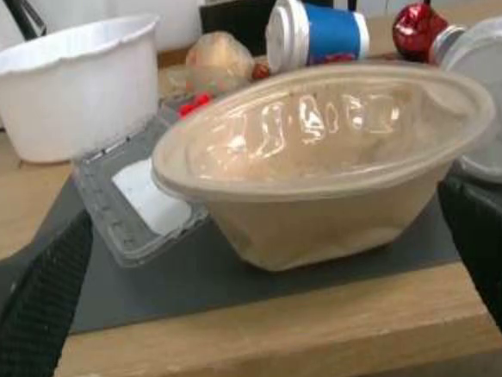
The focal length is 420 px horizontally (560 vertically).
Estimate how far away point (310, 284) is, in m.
0.27
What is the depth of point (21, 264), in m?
0.10
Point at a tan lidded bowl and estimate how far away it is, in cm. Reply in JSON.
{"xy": [322, 160], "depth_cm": 32.6}
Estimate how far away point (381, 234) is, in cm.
26.3
